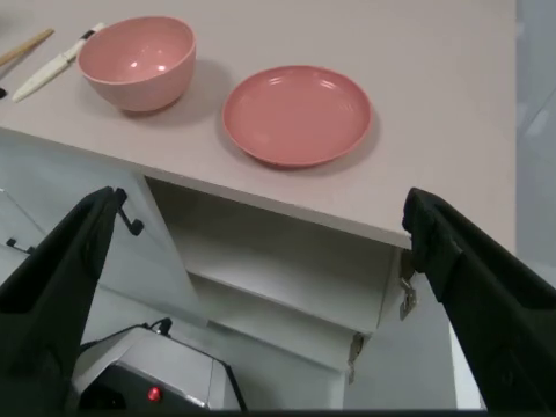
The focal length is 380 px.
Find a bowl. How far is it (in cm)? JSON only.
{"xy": [137, 57], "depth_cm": 50.4}
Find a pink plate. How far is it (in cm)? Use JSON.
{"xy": [297, 109], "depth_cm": 45.6}
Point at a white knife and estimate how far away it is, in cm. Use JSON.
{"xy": [65, 58], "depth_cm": 56.0}
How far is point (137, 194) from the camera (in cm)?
51.9
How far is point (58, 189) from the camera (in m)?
0.630
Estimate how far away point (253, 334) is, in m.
0.942
